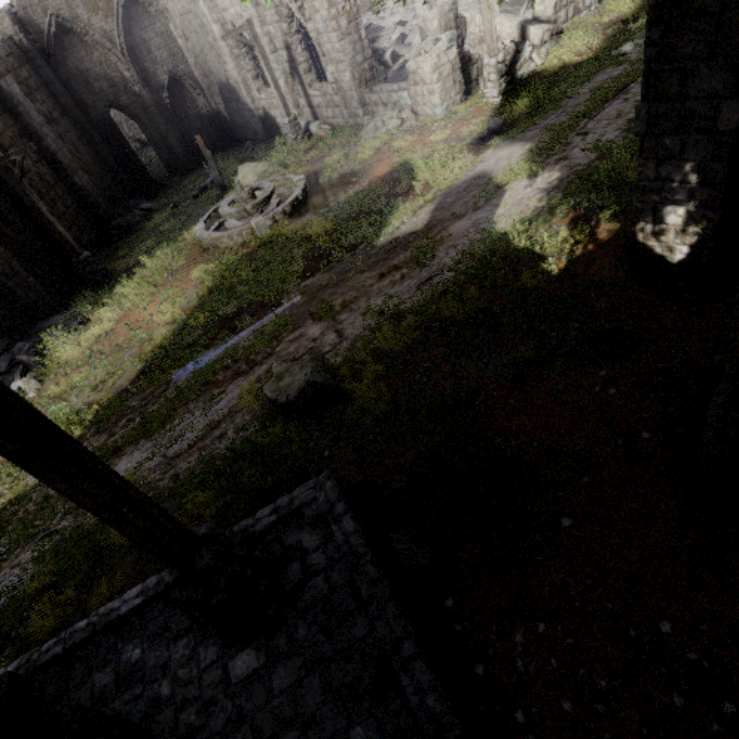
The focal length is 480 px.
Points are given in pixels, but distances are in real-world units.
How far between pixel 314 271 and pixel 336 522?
27.3ft

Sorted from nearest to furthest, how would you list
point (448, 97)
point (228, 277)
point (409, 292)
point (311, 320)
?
point (409, 292)
point (311, 320)
point (228, 277)
point (448, 97)

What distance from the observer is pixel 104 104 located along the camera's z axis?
28.1m

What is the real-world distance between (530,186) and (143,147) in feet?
160

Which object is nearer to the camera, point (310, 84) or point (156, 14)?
point (310, 84)

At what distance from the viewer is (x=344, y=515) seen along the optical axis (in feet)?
19.6

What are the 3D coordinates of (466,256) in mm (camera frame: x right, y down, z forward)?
(2144, -2460, 10604)

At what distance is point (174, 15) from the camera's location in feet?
94.2

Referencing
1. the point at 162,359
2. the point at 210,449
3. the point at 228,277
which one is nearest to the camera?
the point at 210,449

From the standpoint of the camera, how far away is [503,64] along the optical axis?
53.6ft

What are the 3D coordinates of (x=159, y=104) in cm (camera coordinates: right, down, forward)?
(-1210, -1526, 2996)

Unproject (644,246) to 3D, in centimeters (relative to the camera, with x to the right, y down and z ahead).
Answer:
(470, -209, 805)

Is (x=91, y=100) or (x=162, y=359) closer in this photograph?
(x=162, y=359)

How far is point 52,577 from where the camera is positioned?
27.3 feet

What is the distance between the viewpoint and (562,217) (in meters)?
10.4

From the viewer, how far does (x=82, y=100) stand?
1083 inches

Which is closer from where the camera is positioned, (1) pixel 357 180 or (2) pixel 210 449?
(2) pixel 210 449

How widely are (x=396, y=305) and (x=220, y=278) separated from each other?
7.01 metres

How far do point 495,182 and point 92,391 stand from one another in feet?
38.3

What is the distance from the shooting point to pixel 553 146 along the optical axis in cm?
1278

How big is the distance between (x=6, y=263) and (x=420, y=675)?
63.9 feet

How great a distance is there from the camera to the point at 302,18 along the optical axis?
20.7m

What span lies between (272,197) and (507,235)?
10271 millimetres
